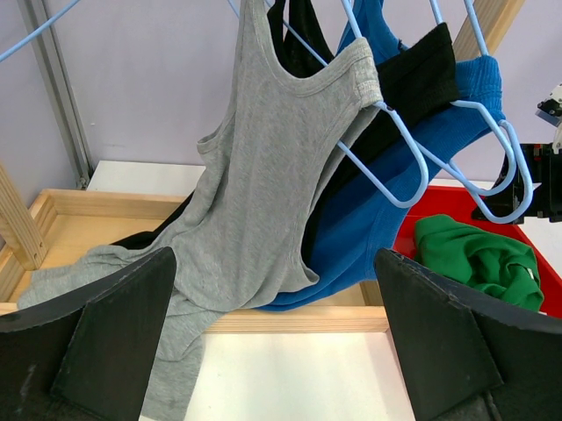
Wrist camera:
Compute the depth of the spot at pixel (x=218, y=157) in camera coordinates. 45.6 cm
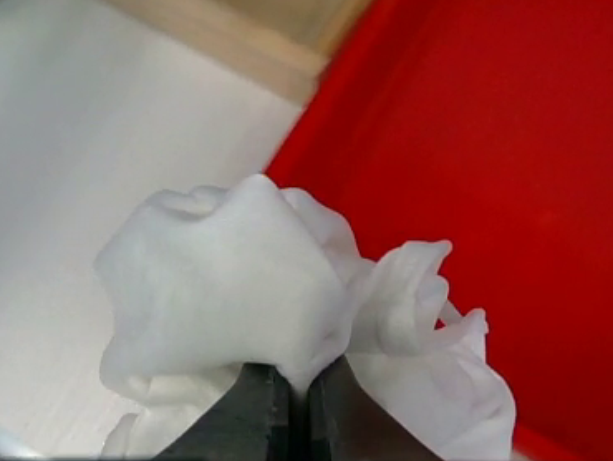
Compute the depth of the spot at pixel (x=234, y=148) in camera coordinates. 46.4 cm
